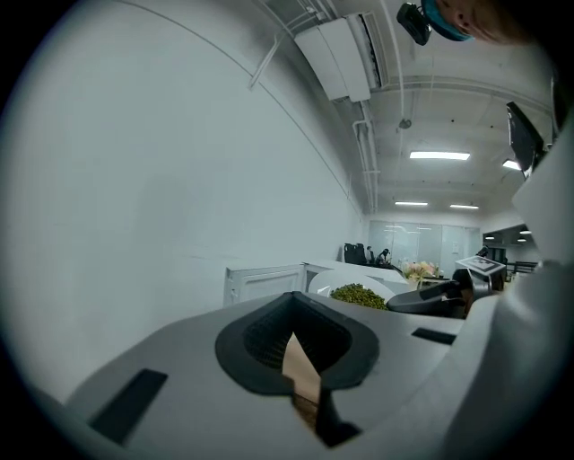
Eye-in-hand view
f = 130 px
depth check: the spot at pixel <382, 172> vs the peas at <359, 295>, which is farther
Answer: the spot at pixel <382, 172>
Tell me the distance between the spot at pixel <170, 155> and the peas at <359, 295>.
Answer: 0.711 meters
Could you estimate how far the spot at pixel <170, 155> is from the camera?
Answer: 0.392 meters
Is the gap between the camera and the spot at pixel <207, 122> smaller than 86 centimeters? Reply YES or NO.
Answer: YES
